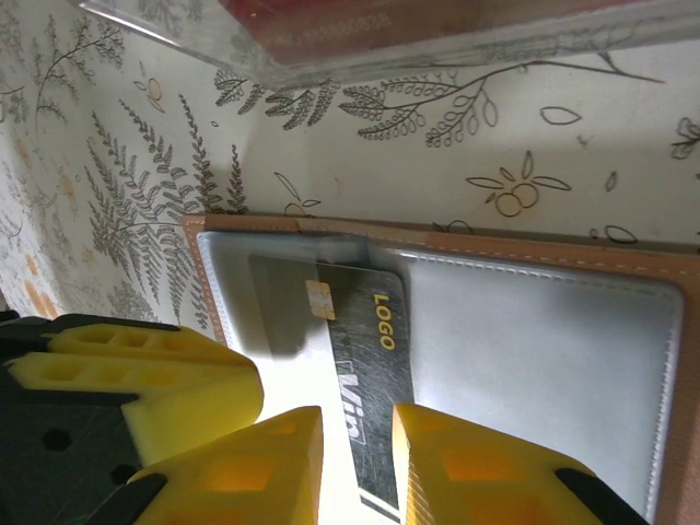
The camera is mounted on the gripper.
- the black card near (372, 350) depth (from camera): 12 cm.
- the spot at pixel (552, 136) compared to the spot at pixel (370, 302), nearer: The spot at pixel (552, 136).
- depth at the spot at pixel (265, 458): 7 cm.
